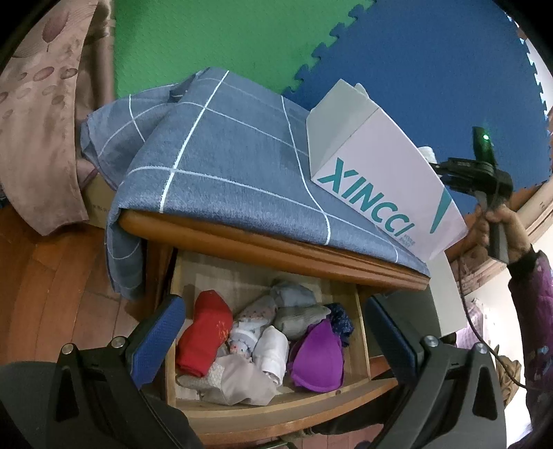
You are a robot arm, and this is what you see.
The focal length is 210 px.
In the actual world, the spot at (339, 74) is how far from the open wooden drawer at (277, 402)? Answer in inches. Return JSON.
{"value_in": 26.4}
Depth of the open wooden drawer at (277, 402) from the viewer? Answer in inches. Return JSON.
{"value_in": 9.3}
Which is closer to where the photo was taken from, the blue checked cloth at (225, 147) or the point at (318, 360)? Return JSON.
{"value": "blue checked cloth"}
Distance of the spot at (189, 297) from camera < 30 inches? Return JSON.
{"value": true}
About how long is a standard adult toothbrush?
A standard adult toothbrush is usually about 18 to 20 centimetres long.
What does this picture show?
A robot's gripper is near an open drawer of rolled or bunched fabric items, below a surface covered with a blue checked cloth and holding a white box.
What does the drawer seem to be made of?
Wood
